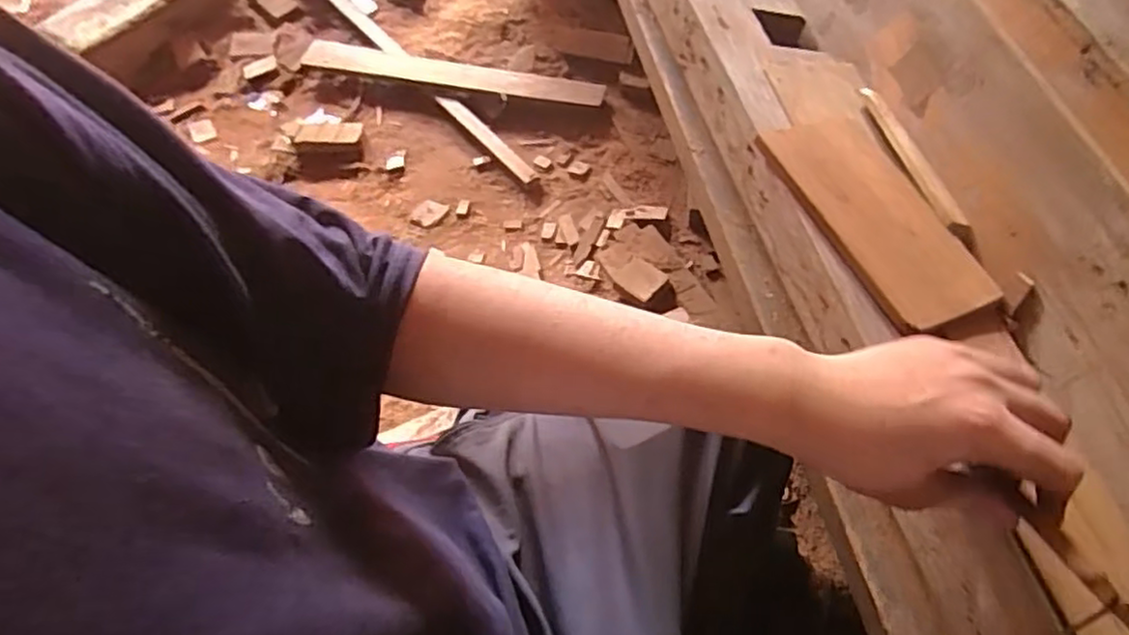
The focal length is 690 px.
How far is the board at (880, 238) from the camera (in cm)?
55.2
